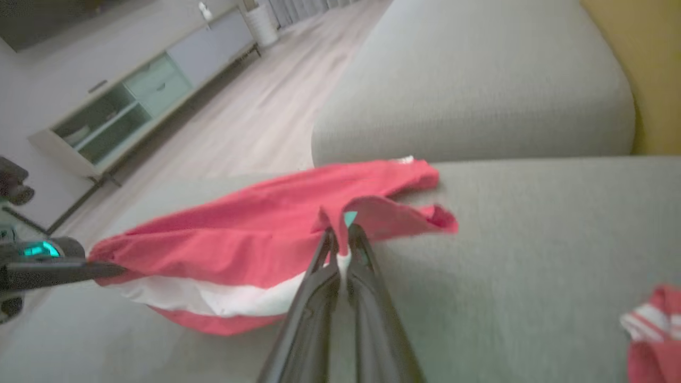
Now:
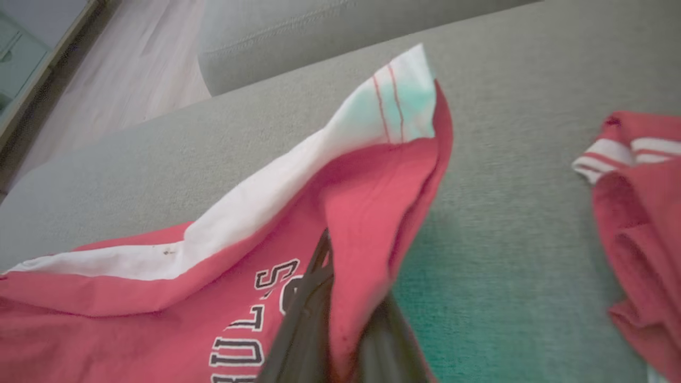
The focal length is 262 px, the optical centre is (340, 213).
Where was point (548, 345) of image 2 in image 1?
out of view
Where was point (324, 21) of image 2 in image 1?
[421, 129]
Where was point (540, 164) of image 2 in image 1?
[590, 310]
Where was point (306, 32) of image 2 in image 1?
[404, 134]
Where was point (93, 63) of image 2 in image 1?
[219, 104]
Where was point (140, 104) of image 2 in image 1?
[246, 145]
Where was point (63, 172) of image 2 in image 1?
[195, 197]
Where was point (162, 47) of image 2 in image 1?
[275, 105]
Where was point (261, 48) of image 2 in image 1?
[365, 138]
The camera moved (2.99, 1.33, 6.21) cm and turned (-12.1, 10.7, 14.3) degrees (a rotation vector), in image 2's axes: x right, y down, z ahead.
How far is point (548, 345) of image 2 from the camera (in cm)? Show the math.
Match in image 1: out of view, so can't triangulate
Depth by eye ≈ 10.8 cm
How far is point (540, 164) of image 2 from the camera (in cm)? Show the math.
Match in image 1: (590, 310)
Lens distortion: too large to triangulate
Depth by eye ≈ 13.7 cm
